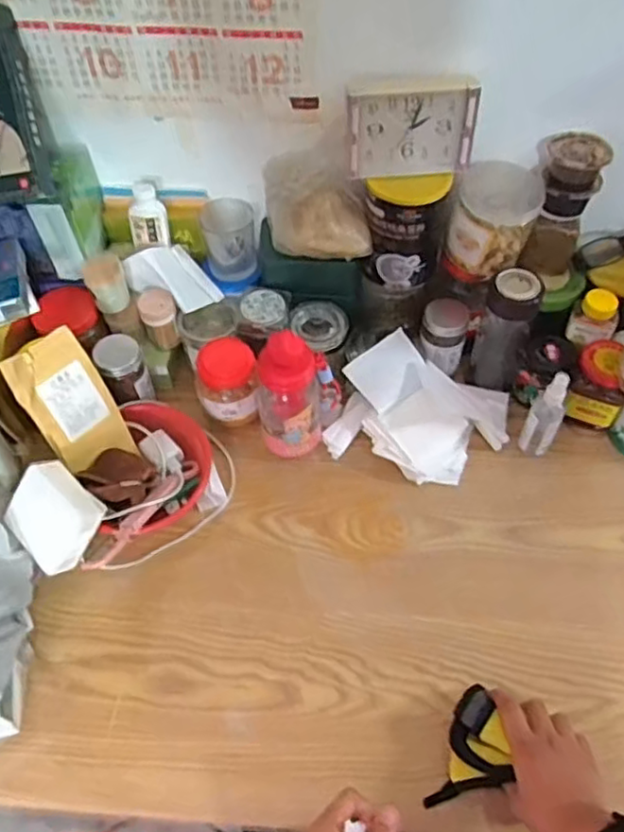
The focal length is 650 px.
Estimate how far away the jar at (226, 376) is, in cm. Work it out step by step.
Opposite edges: (226, 336), (226, 425)
Actual span ≈ 11.6 cm
Span in pixels = 425 - 336 = 89 px
Depth = focal length × actual span / span in pixels = 650 × 11.6 / 89 = 84.7 cm
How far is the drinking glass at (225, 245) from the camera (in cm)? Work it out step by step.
Opposite edges: (225, 197), (232, 282)
Actual span ≈ 11.6 cm
Span in pixels = √((232 - 225)² + (282 - 197)²) = 85 px
Depth = focal length × actual span / span in pixels = 650 × 11.6 / 85 = 88.7 cm
